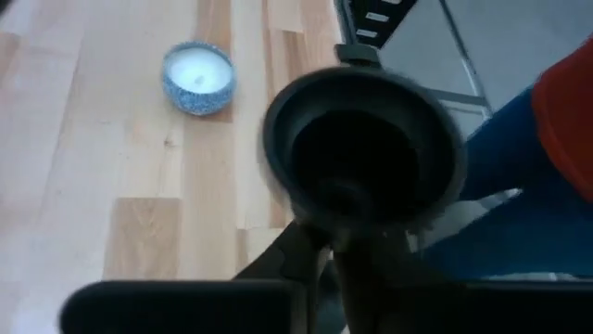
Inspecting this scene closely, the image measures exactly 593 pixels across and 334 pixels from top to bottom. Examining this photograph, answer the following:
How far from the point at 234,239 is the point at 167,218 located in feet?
0.185

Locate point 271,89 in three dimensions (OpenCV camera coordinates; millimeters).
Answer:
(-30, -88, 329)

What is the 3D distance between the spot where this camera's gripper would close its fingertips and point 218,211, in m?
0.165

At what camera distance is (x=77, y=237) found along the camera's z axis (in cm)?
21.4

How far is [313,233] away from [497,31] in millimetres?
3059

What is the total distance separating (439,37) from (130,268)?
246.7cm

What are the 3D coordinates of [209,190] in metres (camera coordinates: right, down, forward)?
(-0.077, 0.018, 0.259)

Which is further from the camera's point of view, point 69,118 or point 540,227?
point 540,227

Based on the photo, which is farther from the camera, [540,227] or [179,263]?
[540,227]

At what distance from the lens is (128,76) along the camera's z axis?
282 mm

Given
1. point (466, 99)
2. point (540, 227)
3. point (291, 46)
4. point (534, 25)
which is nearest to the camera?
point (291, 46)

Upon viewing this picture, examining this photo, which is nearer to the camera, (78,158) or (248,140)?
(78,158)

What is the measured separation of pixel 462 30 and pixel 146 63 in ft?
8.479

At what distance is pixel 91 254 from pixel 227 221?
0.099 m

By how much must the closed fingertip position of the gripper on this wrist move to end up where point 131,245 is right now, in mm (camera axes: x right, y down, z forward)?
(-135, 37, 113)

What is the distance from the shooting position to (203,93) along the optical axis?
265 millimetres

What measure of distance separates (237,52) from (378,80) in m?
0.289

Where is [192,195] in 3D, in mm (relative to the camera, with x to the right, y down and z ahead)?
(-90, 22, 253)

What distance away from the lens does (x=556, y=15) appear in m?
2.904

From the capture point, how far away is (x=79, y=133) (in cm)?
24.6

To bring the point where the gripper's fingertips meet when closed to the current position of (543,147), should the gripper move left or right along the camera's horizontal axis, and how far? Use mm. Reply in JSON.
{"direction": "right", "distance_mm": 427}

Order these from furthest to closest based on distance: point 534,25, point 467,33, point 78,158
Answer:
point 534,25 > point 467,33 > point 78,158

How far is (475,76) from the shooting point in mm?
2030

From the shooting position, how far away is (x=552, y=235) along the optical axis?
528 millimetres

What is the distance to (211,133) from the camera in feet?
0.933

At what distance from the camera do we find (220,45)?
0.333 metres

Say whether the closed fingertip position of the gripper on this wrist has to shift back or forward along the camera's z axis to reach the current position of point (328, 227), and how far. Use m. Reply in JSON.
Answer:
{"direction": "back", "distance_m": 0.040}
